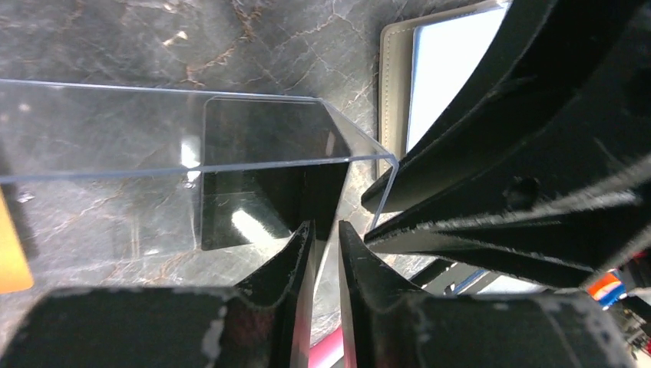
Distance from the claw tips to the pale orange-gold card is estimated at 138 mm.
